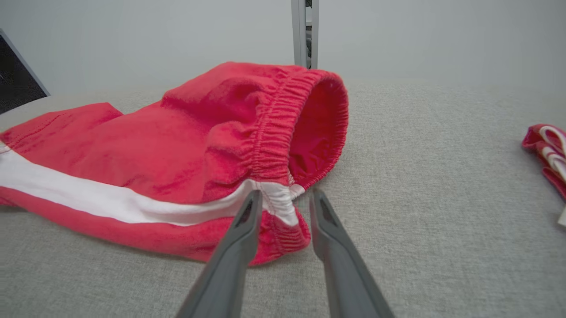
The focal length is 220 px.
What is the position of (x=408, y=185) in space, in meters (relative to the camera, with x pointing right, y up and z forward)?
(0.095, -0.007, 0.165)

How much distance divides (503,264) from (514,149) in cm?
13.1

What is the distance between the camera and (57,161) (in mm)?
201

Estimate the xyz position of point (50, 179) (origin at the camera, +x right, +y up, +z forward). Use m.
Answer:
(-0.211, -0.003, 0.190)

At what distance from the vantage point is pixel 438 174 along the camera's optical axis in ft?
0.563

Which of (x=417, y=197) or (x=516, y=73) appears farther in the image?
(x=516, y=73)

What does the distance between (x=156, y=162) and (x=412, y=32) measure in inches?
25.86

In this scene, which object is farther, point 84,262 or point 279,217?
point 84,262

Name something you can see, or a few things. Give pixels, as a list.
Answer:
- red garment [545,150]
- shorts [212,146]

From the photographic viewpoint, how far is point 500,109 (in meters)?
0.247

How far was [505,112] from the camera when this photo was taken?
241 millimetres

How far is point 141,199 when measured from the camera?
0.156 m

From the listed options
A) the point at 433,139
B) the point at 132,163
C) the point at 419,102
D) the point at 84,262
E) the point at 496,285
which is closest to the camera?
the point at 496,285

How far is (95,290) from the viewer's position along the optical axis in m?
0.130

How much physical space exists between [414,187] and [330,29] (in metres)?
0.560

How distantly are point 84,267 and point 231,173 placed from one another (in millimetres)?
124

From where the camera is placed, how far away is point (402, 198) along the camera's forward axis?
157 millimetres

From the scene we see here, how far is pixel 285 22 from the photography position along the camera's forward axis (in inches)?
22.17
